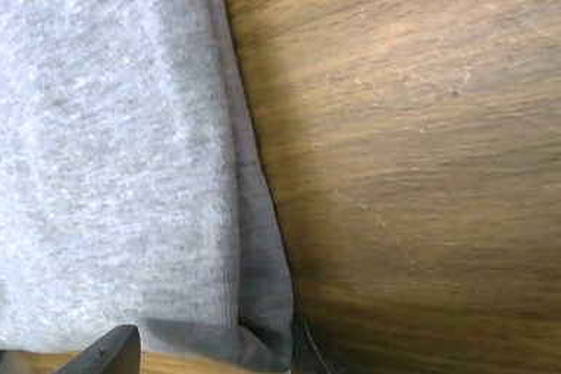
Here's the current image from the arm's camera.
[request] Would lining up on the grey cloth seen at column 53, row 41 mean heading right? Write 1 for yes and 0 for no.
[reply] 0
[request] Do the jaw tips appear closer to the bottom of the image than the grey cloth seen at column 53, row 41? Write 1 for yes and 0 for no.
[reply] 1.
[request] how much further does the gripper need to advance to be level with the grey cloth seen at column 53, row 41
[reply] 3.0 inches.
